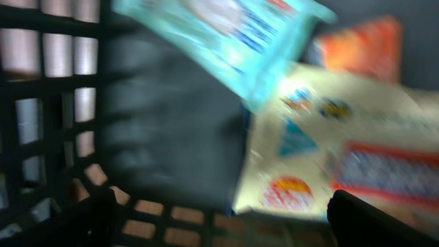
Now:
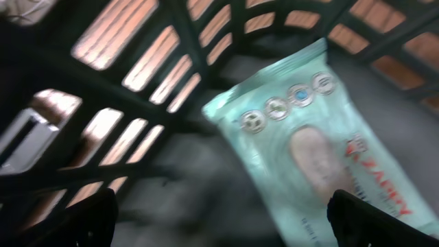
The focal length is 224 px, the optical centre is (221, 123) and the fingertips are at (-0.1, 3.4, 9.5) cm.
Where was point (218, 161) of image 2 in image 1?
[155, 48]
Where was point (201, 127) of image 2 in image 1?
[125, 26]
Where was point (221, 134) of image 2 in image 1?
[139, 22]
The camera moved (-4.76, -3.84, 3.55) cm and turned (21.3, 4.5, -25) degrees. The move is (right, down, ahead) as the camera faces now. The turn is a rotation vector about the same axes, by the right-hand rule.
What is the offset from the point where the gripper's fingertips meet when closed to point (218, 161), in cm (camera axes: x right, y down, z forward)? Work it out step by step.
Match in image 1: (155, 48)
Lens distortion: small
Without the rotation = (155, 48) rotated by (-21.3, -4.5, 25) degrees = (160, 108)
Disparity in x = 160 - 218 = -58 px
Pixels from centre = 160 - 221 = -61 px
Depth = (focal length * move right - pixels from centre * move ahead) / disparity = (224 * (-4.76) - (-61) * 3.55) / (-58) = (-1066.24 - (-216.55)) / (-58) = -849.69 / (-58) = 14.6 cm
Right of the camera = (x - centre x) * depth / focal length = (218 - 221) * 14.6 / 224 = -0.2 cm
Down from the camera = (y - centre y) * depth / focal length = (161 - 123) * 14.6 / 224 = 2.5 cm
From the fingertips = (right, down, depth) - fingertips = (-0.2, 2.5, 14.6) - (-0.1, 3.4, 9.5) = (-0.1, -0.9, 5.1) cm
Would the fingertips close on that exact spot? no
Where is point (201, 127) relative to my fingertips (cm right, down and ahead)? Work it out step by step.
Match in image 1: (125, 26)
Lens distortion: small
Without the rotation = (125, 26) rotated by (-21.3, -4.5, 25) degrees = (145, 79)
Disparity in x = 145 - 201 = -56 px
Pixels from centre = 145 - 221 = -76 px
Depth = (focal length * move right - pixels from centre * move ahead) / disparity = (224 * (-4.76) - (-76) * 3.55) / (-56) = (-1066.24 - (-269.8)) / (-56) = -796.44 / (-56) = 14.2 cm
Right of the camera = (x - centre x) * depth / focal length = (201 - 221) * 14.2 / 224 = -1.3 cm
Down from the camera = (y - centre y) * depth / focal length = (127 - 123) * 14.2 / 224 = 0.3 cm
From the fingertips = (right, down, depth) - fingertips = (-1.3, 0.3, 14.2) - (-0.1, 3.4, 9.5) = (-1.2, -3.1, 4.7) cm
Would the fingertips close on that exact spot? no
